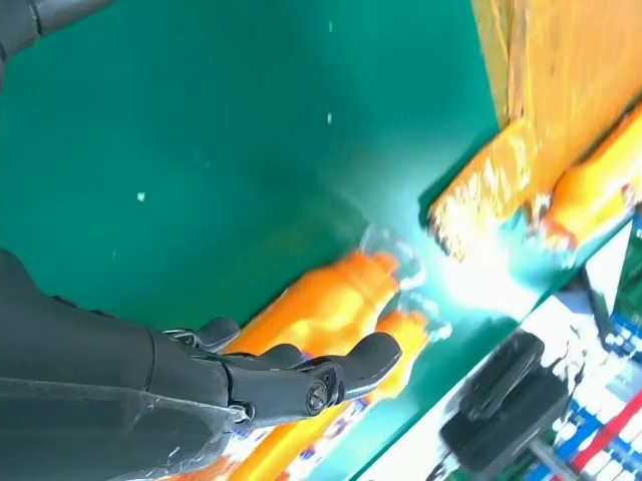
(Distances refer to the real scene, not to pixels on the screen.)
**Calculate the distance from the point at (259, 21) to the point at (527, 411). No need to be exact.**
33 inches

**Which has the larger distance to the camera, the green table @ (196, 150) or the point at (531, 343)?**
the point at (531, 343)

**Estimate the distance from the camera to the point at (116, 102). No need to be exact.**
8 inches

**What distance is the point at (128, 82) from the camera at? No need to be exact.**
8 inches

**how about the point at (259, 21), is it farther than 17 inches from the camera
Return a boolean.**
false

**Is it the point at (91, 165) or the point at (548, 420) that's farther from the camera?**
the point at (548, 420)

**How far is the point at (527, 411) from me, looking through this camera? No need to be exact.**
32 inches

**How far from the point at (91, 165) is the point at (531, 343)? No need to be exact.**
29 inches

